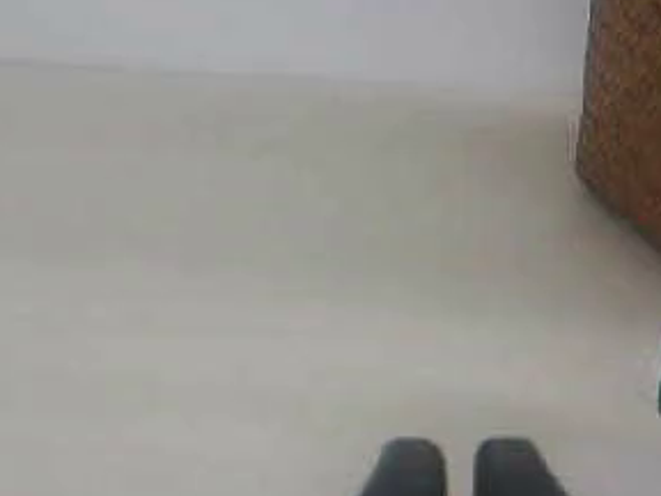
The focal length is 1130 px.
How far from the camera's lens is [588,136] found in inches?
21.29

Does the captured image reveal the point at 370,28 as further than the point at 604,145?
Yes

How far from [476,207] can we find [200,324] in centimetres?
15.9

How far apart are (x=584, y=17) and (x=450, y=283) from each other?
0.787ft

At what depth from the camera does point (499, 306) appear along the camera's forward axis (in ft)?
1.559

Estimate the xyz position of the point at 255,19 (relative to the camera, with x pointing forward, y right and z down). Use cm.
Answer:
(66.2, -4.2, -13.1)

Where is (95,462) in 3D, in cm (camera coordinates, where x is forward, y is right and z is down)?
(39.3, -7.8, 7.2)

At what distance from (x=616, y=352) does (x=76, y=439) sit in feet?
0.683

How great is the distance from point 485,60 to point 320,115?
11.1cm

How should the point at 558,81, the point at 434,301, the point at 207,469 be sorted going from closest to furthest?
the point at 207,469
the point at 434,301
the point at 558,81

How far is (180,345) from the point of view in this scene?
0.449 meters

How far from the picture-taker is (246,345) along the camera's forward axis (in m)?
0.449

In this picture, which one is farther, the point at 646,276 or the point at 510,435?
the point at 646,276

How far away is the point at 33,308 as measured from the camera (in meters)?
0.470

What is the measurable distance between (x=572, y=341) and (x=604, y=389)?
3.2 cm

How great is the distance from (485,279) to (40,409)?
0.192 meters

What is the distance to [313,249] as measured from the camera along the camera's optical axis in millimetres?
512

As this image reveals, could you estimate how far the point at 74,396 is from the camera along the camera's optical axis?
1.386 ft

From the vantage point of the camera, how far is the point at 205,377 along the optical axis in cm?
43.2

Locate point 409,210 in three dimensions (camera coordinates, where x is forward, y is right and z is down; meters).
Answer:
(0.545, 0.038, -0.018)

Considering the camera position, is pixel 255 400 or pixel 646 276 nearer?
pixel 255 400

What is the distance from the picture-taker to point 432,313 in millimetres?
471

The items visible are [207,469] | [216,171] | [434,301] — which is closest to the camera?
[207,469]
